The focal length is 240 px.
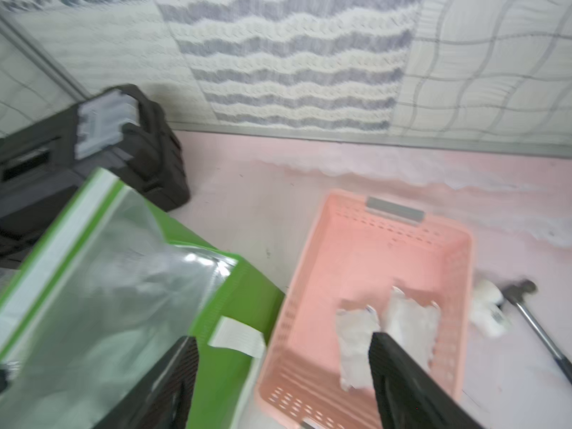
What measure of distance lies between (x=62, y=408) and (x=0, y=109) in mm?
647

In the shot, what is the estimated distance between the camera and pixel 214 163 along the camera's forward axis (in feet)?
1.851

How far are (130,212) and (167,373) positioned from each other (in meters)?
0.218

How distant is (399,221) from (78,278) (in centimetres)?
40.1

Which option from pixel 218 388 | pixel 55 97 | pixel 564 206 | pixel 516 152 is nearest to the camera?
pixel 218 388

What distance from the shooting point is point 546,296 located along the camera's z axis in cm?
35.5

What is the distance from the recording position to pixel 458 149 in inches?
18.70

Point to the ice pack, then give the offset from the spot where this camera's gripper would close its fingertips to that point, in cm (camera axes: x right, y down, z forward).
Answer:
(357, 334), offset (10.8, 11.8, 26.7)

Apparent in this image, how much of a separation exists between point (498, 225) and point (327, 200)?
0.286m

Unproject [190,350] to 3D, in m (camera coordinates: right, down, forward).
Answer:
(-0.036, 0.047, 0.090)

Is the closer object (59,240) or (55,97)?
(59,240)

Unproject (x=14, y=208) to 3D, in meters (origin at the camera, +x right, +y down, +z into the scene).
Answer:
(-0.443, -0.009, 0.380)

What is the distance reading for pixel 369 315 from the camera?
37.2 cm

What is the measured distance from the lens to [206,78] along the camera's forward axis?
50.8cm

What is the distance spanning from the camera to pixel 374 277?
40.3 cm

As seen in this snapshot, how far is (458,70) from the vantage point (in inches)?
14.87

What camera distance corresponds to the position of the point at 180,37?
43.8cm

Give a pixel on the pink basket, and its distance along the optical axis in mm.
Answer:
[368,238], 429 mm

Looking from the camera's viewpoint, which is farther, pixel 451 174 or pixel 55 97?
pixel 55 97
